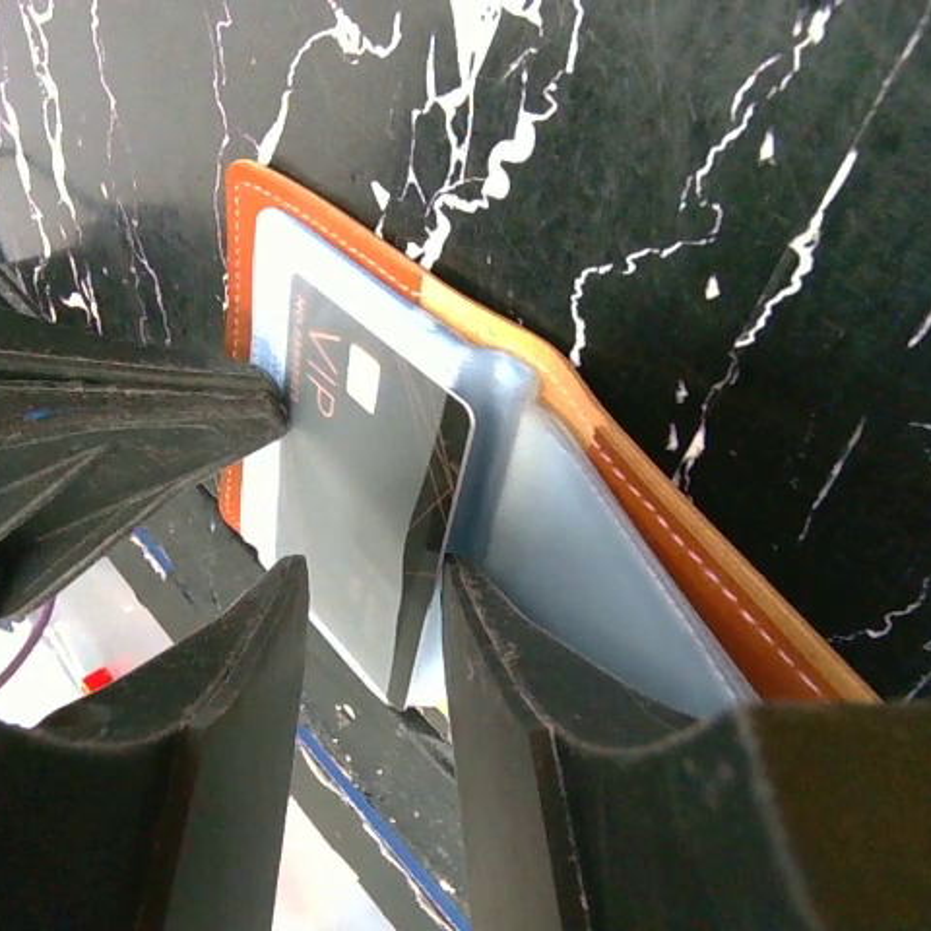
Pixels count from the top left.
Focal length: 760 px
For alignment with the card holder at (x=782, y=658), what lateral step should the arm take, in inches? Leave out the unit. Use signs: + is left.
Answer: -2.1
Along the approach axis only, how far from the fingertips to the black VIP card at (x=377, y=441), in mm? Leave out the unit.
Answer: 17
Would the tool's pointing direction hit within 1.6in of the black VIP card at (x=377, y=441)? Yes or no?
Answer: yes
